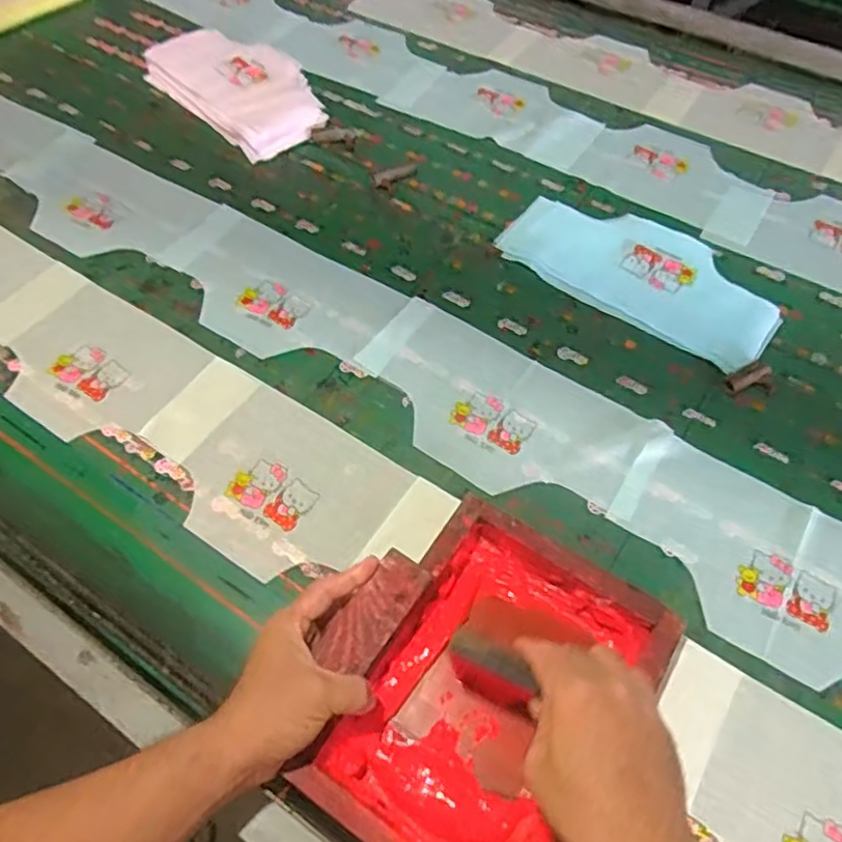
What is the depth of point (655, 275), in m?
0.775
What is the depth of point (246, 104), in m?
0.960
